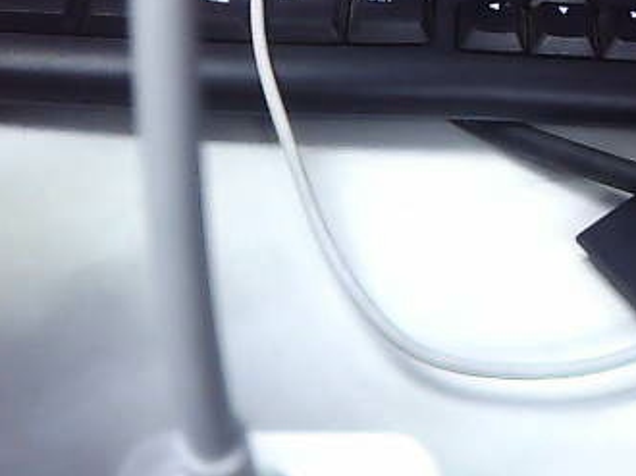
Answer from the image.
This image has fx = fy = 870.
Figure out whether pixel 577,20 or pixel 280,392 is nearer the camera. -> pixel 280,392
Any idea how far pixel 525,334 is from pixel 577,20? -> 90 mm
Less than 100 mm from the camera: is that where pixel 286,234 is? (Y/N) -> N
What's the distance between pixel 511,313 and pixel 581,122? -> 59 mm
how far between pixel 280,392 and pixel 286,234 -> 47 mm
